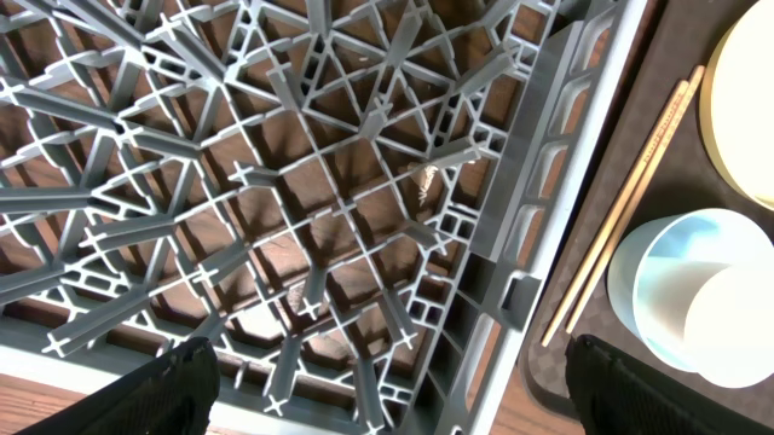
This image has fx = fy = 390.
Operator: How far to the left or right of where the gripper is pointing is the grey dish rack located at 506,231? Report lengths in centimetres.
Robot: For the grey dish rack located at 506,231: 7.5 centimetres to the right.
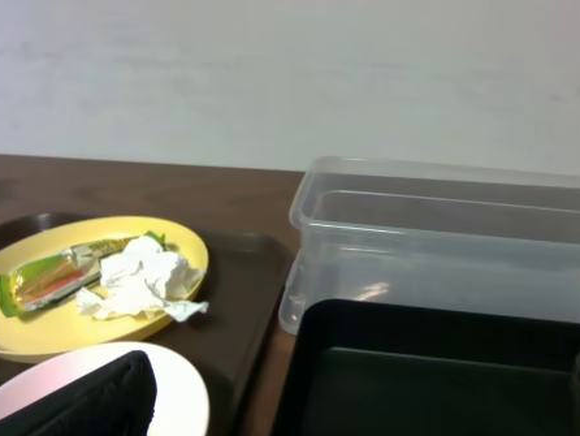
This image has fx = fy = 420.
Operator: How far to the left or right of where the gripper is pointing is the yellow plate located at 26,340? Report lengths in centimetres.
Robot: For the yellow plate located at 26,340: 24.0 centimetres to the left.
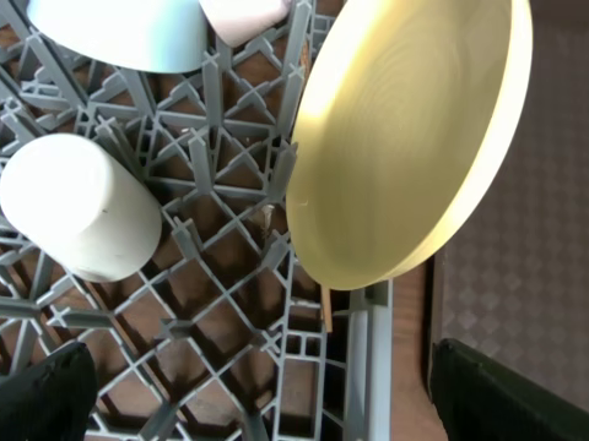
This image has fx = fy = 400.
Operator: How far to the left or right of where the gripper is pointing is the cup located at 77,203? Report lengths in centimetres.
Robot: For the cup located at 77,203: 8.8 centimetres to the left.
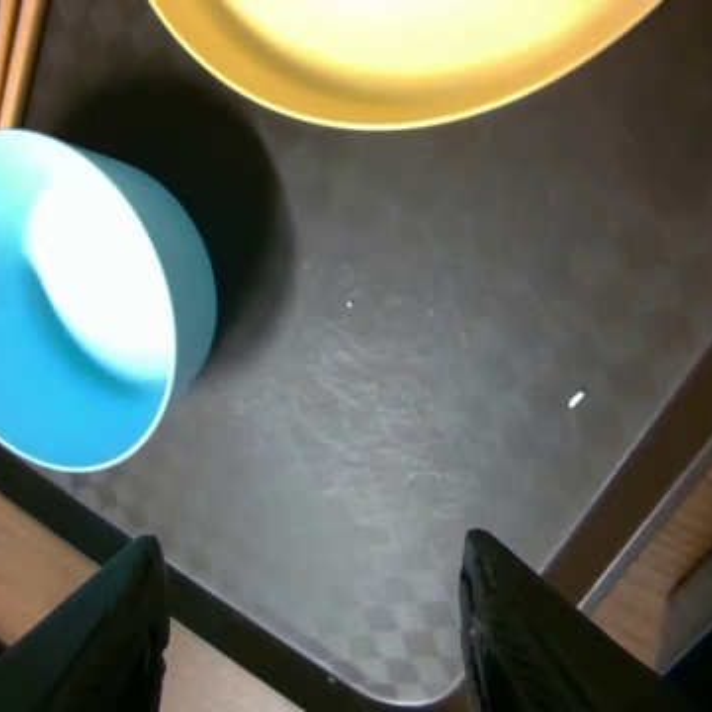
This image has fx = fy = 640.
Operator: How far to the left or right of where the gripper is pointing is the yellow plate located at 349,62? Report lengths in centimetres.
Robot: For the yellow plate located at 349,62: 1.4 centimetres to the right.
